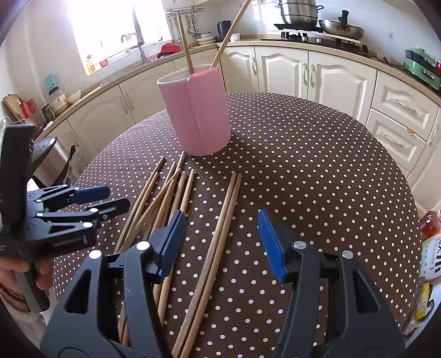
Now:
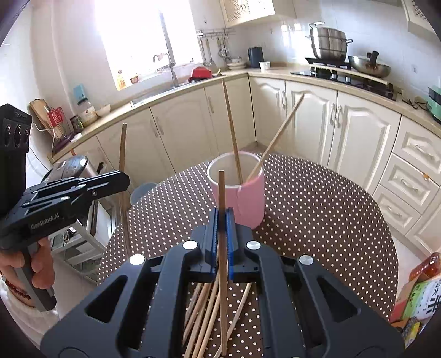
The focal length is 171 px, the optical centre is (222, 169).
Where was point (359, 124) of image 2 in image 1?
[334, 81]
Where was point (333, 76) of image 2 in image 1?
[303, 38]
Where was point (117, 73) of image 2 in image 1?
[86, 59]
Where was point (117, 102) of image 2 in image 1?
[87, 87]
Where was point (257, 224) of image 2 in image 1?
[224, 145]
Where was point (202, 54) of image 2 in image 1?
[171, 31]
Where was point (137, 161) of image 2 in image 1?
[109, 140]
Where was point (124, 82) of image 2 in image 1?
[94, 66]
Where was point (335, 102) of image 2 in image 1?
[307, 62]
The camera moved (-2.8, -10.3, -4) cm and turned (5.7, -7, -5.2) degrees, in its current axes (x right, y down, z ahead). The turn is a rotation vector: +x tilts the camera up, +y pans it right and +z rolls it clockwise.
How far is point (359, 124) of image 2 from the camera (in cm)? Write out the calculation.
Match in image 1: (334, 81)
Lens distortion: too large to triangulate
Estimated depth ≈ 68.4 cm
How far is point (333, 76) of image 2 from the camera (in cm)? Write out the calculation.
Match in image 1: (303, 38)
Lens distortion: too large to triangulate
Estimated depth ≈ 76.9 cm
